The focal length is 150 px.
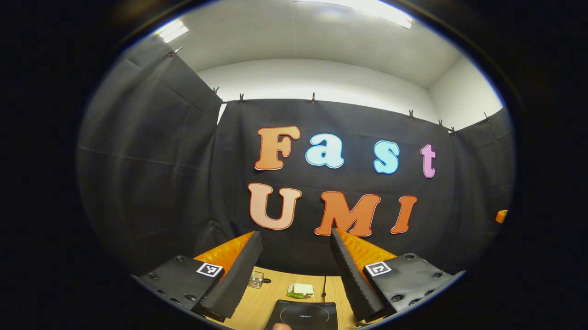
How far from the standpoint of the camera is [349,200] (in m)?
0.771

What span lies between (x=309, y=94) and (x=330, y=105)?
22.1 centimetres

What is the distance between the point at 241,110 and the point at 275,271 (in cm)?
129.0

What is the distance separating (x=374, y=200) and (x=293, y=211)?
0.482 metres

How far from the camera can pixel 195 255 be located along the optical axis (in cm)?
60.1

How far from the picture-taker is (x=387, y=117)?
82.3 centimetres

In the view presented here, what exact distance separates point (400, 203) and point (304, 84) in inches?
59.17

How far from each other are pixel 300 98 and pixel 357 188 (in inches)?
31.69

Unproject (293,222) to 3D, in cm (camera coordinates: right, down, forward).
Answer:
(-0.5, 38.2, 80.1)

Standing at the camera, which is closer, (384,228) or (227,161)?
(384,228)

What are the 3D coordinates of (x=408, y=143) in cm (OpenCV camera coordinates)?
(76.6, -17.2, 75.9)

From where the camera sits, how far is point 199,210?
29.63 inches

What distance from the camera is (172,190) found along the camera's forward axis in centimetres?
54.5

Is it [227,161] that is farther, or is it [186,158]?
[227,161]

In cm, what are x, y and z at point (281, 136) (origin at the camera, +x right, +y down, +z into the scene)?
(-7.9, -20.4, 89.1)

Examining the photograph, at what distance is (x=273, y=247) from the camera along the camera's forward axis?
2.618 ft

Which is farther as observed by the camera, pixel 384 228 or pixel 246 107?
pixel 246 107

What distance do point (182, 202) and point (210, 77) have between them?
6.344 feet

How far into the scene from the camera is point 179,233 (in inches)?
21.13

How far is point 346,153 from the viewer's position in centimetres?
81.3

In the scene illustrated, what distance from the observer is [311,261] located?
0.749 meters
